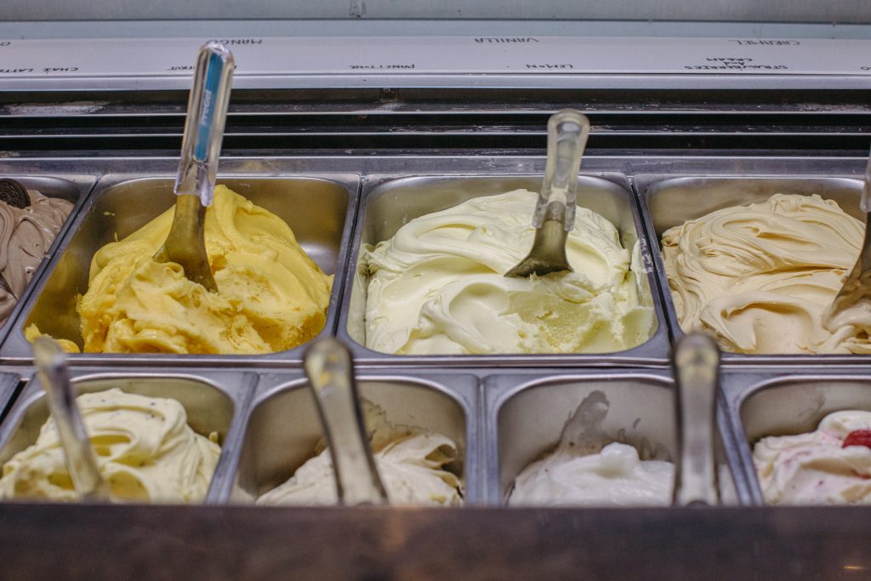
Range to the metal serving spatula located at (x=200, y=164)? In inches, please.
about 21.4 in
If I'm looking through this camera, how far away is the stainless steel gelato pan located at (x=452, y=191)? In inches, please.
about 26.1 in
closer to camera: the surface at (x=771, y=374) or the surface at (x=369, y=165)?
the surface at (x=771, y=374)
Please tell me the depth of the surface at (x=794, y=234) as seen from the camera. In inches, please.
about 24.4 in
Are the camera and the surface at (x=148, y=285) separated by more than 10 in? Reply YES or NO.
YES
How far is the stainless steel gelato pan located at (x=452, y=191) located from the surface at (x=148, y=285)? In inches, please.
about 7.3 in
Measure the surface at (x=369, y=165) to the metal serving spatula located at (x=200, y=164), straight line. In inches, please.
about 5.5 in
